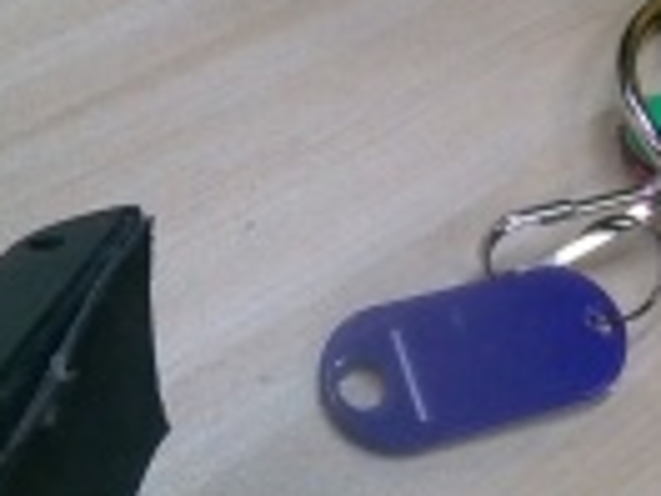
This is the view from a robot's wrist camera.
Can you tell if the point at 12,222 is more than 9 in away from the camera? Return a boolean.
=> False
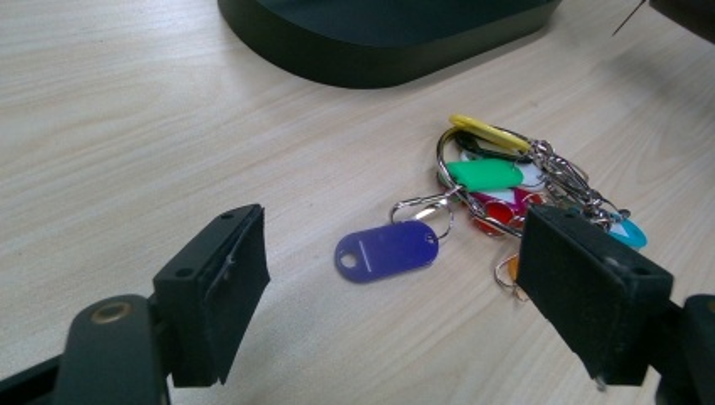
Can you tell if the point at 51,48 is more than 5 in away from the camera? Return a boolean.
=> True
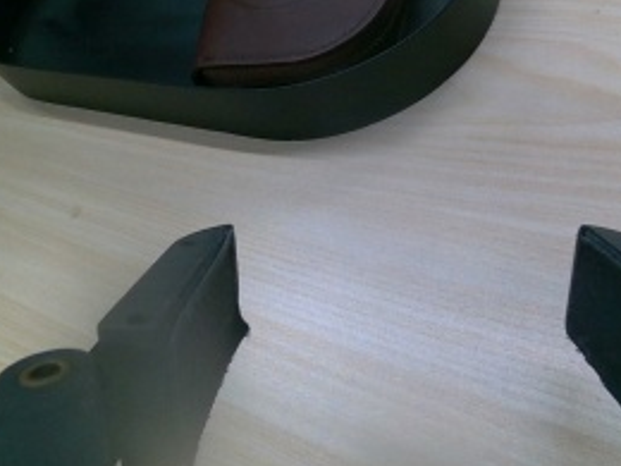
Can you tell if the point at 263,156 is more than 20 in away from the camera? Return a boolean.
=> False
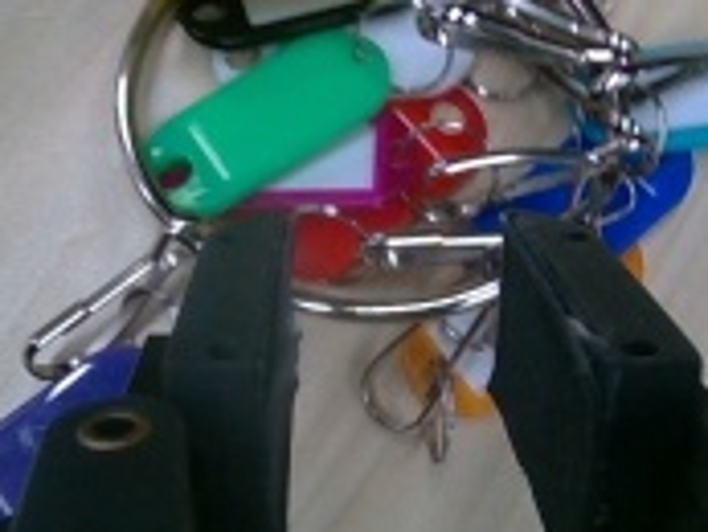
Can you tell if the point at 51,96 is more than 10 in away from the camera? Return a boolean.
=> False
